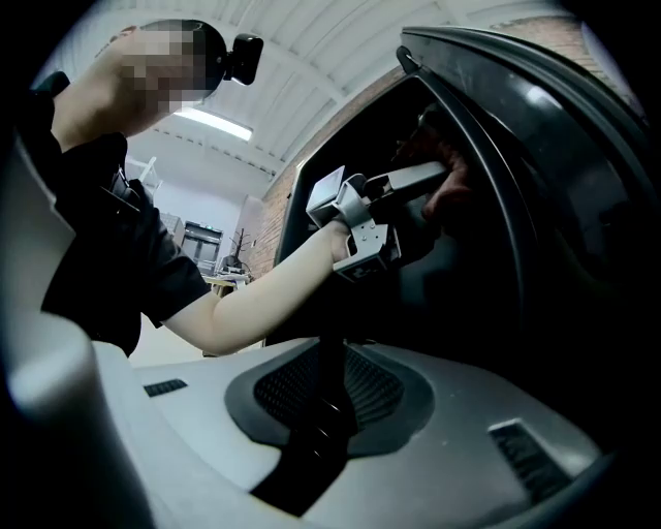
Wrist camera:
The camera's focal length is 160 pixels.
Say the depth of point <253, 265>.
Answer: It's about 2.084 meters away.
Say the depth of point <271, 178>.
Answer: It's about 2.739 meters away.
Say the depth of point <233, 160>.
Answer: It's about 2.295 meters away.
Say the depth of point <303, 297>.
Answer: It's about 0.228 meters away.
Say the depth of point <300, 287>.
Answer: It's about 0.222 meters away.
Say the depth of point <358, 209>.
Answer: It's about 0.168 meters away.
